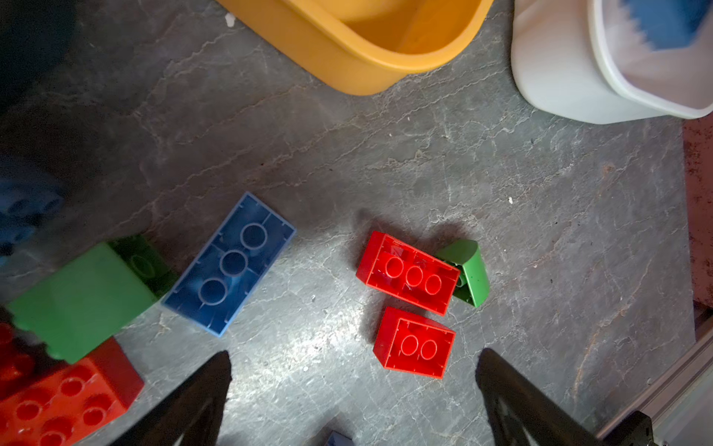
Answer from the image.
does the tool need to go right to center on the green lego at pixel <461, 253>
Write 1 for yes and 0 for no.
1
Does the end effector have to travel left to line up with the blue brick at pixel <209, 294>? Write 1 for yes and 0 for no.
1
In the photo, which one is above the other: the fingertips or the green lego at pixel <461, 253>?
the green lego at pixel <461, 253>
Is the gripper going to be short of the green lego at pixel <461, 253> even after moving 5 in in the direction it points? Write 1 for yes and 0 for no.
0
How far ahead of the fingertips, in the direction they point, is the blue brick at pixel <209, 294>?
around 3.9 cm
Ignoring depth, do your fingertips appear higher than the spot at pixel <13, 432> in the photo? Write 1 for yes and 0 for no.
1
